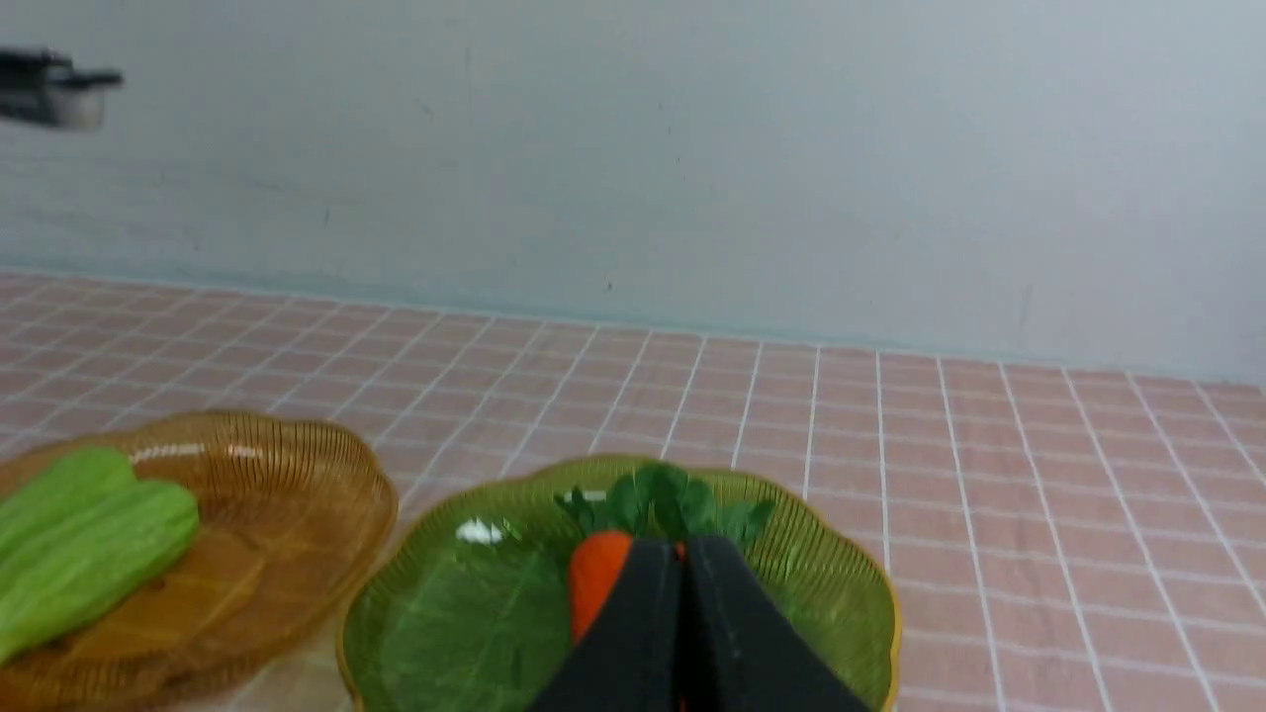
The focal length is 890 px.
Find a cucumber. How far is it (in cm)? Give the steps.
Position in the image: (90, 560)
Endpoints: (63, 520), (112, 607)
Size in pixels = √((112 - 63)² + (607 - 520)²) = 100 px
True size ≈ 4.4 cm
Distance = focal length × true size / size in pixels = 890 × 4.4 / 100 = 39.2 cm
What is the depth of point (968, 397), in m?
0.63
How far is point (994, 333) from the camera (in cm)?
69.9
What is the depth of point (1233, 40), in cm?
58.4
